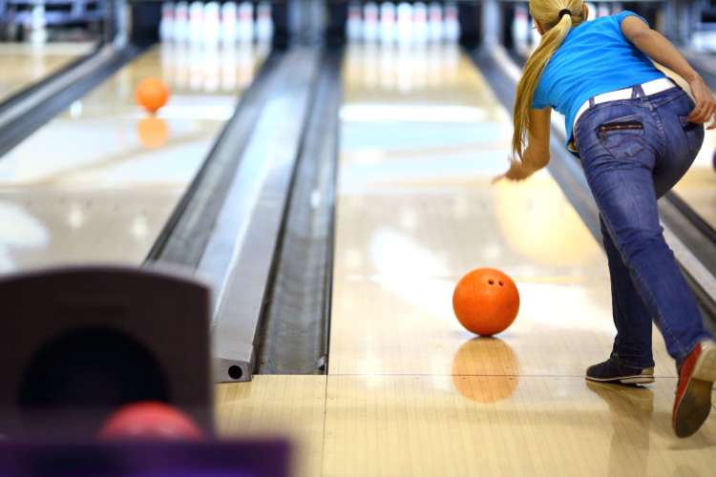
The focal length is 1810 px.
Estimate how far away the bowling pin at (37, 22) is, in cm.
1677.8
